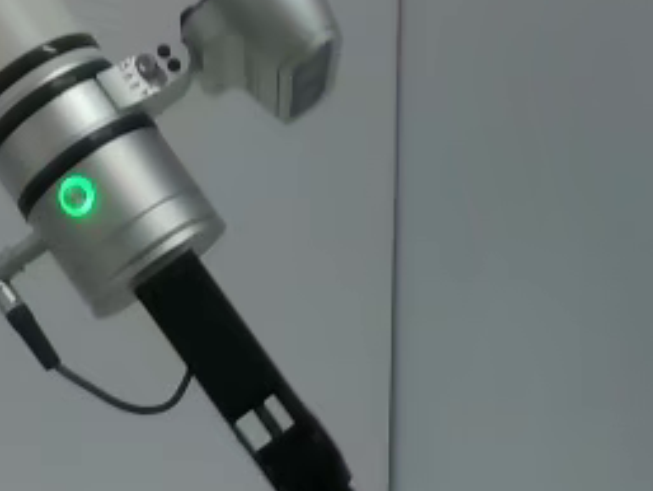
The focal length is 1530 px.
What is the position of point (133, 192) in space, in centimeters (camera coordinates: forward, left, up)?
(48.2, 6.0, 1.7)

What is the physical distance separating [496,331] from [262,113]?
0.665 ft

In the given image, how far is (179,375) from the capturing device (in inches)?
37.90

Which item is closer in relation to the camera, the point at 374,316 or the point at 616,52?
the point at 616,52

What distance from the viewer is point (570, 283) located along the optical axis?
2.986ft

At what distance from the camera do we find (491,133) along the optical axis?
967 mm

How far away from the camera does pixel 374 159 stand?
1.030 meters

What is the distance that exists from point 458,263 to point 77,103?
0.541 meters

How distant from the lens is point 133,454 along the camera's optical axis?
0.947 metres

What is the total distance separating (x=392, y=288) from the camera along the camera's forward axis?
3.439ft

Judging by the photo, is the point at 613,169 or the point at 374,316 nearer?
the point at 613,169

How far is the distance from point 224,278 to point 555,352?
213mm

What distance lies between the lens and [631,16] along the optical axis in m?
0.866

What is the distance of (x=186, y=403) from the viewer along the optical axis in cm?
96.6

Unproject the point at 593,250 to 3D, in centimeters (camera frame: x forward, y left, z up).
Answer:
(89.3, -15.4, -0.3)

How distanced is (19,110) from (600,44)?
478mm

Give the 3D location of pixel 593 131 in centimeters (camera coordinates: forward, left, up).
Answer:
(89.1, -15.2, 6.5)

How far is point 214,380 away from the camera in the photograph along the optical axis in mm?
482

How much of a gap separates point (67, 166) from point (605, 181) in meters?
0.467

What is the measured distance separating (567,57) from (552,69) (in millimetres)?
14
